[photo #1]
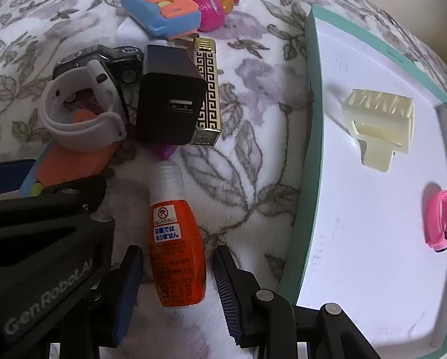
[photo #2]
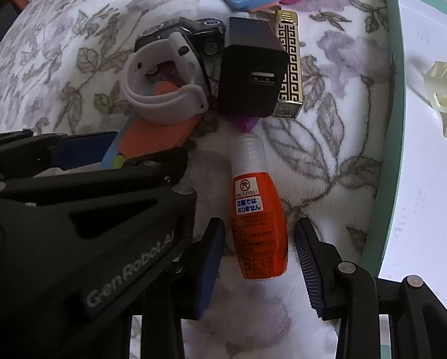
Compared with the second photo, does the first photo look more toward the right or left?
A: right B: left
A

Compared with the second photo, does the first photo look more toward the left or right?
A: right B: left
A

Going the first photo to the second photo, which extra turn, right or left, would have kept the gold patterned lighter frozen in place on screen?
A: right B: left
A

